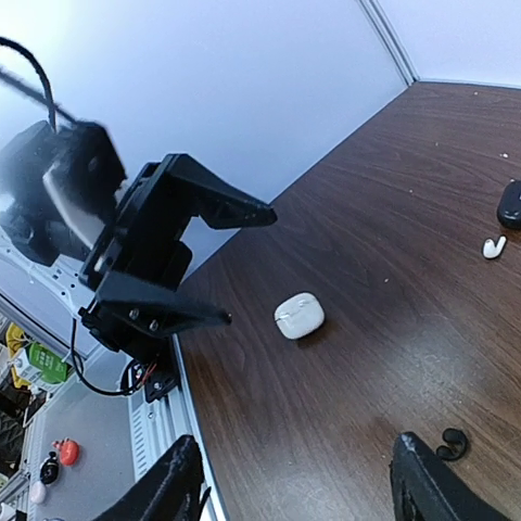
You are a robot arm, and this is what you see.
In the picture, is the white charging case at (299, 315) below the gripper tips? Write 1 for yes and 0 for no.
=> 0
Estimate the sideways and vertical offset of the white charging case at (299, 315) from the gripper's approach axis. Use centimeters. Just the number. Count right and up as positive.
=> [0.6, -13.4]
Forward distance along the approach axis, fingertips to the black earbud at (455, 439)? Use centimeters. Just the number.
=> 10.4
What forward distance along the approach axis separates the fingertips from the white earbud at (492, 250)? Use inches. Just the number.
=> 9.8
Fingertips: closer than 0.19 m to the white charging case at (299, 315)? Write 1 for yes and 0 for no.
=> 0
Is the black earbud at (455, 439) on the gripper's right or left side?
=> right
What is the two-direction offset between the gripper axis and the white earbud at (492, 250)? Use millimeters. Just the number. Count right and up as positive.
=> [202, -40]
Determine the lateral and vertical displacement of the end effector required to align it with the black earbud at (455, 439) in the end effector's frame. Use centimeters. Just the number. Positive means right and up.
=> [12.6, -13.9]
